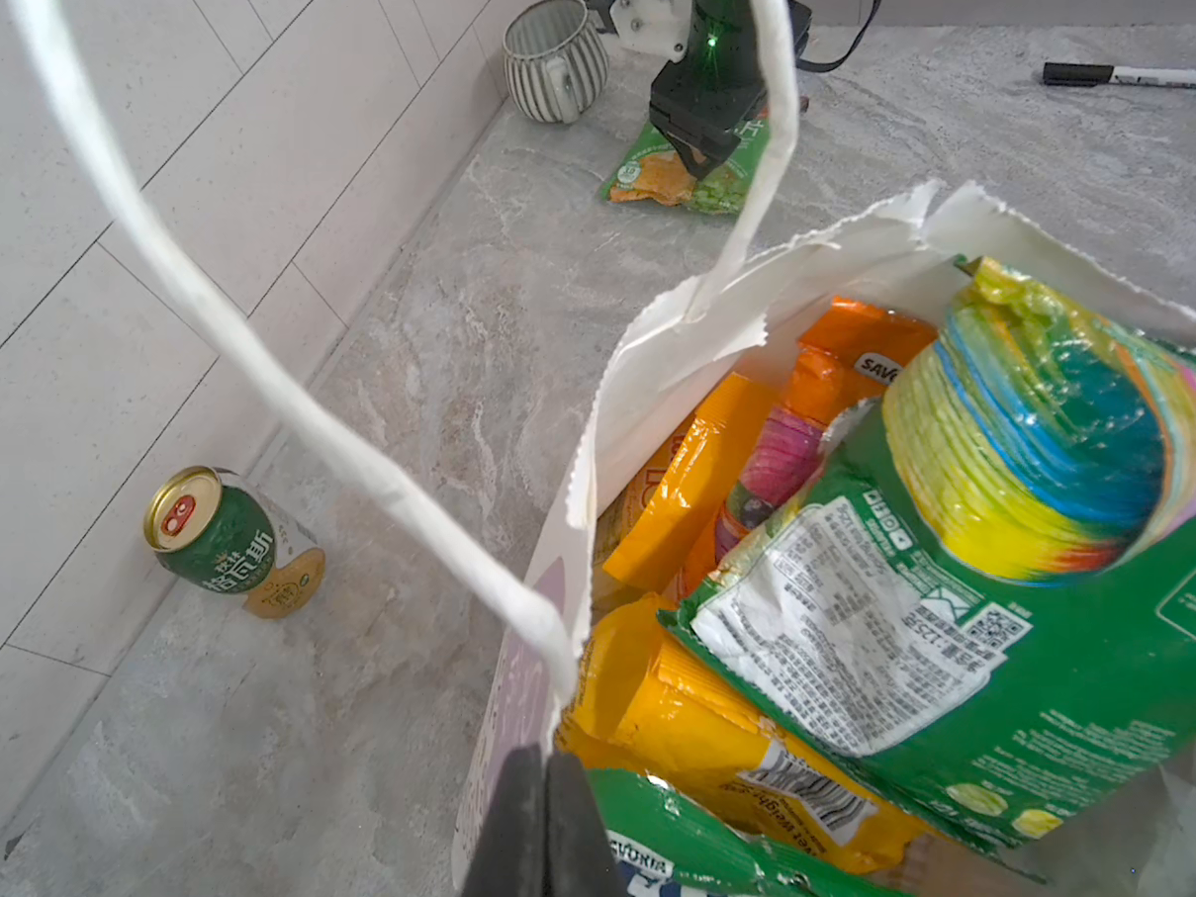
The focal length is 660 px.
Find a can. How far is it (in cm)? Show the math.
Position in the image: (217, 533)
Endpoints: (153, 498), (320, 581)
Span in pixels = sqrt((320 - 153)^2 + (581 - 498)^2) = 186 px
Physical span: about 12.0 cm
Distance = focal length * physical span / span in pixels = 660 * 12.0 / 186 = 42.6 cm
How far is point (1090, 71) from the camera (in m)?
0.490
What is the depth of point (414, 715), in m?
0.417
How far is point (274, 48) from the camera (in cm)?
52.2
